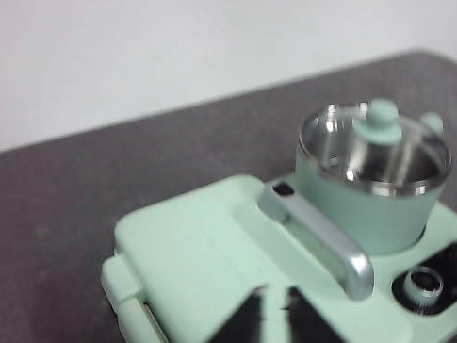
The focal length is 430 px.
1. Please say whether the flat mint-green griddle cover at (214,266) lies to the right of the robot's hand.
nope
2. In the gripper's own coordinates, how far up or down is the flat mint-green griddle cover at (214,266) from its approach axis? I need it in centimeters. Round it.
12 centimetres down
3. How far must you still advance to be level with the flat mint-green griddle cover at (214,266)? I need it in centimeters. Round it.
23 centimetres
